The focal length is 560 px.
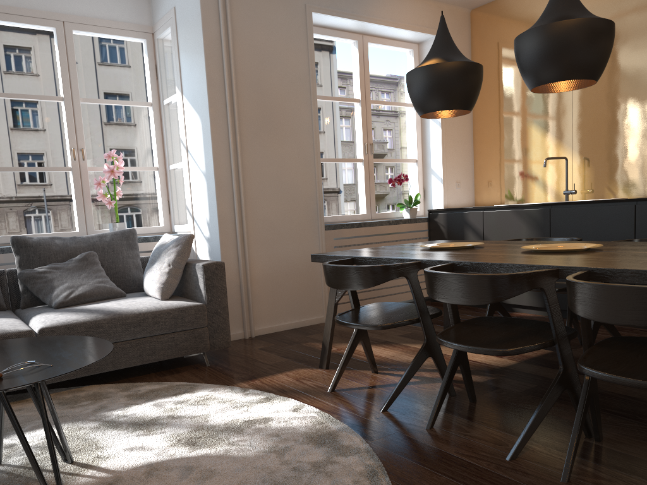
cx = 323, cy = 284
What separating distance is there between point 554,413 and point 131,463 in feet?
5.76

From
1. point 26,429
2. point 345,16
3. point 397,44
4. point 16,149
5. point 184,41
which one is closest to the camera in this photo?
point 26,429

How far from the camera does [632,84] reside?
4.32 meters

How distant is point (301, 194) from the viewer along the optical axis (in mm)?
4478

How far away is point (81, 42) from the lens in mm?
48944

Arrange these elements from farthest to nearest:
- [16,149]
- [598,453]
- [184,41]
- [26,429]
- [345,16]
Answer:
[16,149], [345,16], [184,41], [26,429], [598,453]

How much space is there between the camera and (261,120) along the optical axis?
166 inches

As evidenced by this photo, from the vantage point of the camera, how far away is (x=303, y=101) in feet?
14.5

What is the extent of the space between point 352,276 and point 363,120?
116 inches

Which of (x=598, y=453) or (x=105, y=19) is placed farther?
(x=105, y=19)

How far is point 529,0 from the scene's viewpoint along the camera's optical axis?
4.94 meters

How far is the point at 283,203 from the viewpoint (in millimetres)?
4387

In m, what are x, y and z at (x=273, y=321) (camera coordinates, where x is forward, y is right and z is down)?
(4.41, -0.40, 0.29)

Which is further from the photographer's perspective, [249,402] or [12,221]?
[12,221]

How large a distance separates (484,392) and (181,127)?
310 centimetres

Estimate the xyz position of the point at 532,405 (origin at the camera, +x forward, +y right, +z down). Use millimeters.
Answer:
(2520, 945, 544)

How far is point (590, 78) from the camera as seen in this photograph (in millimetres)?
2378

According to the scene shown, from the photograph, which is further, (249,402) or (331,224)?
(331,224)

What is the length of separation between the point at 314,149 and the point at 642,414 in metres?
3.06

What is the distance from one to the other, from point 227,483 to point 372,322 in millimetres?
1036

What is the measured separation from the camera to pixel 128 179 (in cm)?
5116

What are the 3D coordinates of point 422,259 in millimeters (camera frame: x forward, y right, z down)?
(2554, 452, -116)

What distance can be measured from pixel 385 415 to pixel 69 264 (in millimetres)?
2372
